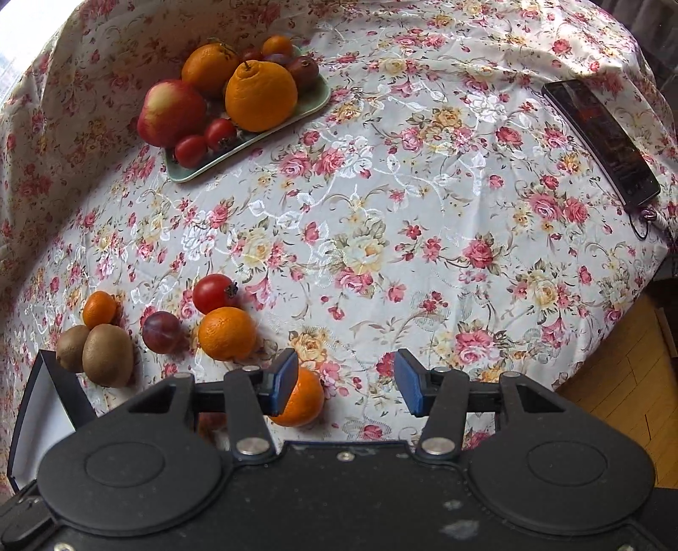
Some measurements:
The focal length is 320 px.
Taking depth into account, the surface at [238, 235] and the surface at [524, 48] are 36.4 cm apart.
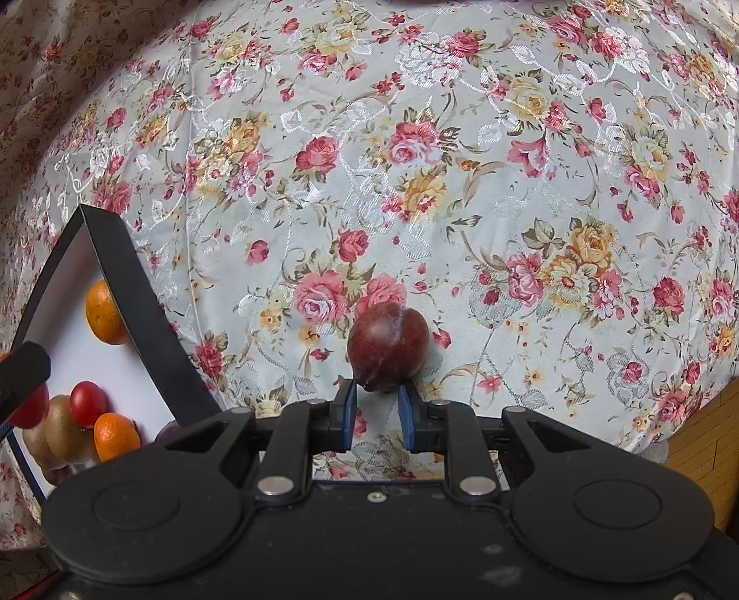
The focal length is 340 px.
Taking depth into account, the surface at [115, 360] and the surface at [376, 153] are 22.2 cm apart.
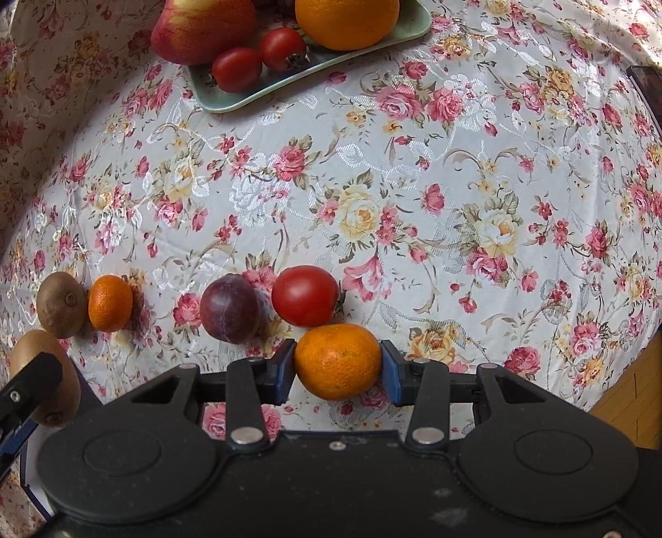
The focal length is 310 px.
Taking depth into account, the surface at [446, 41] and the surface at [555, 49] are 10.6 cm apart.
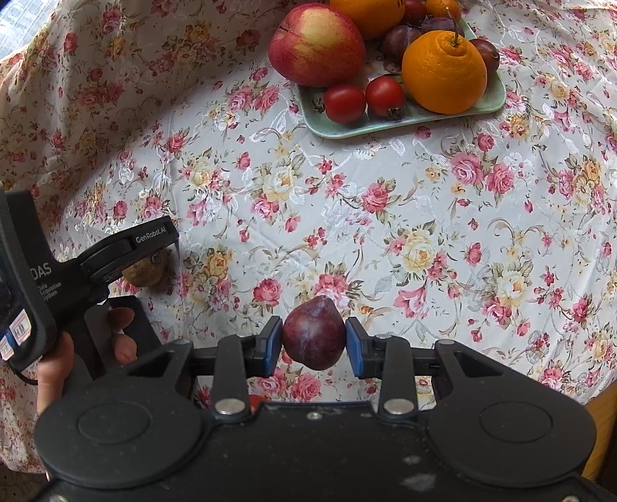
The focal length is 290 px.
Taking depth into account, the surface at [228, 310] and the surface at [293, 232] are 8.6 cm apart.
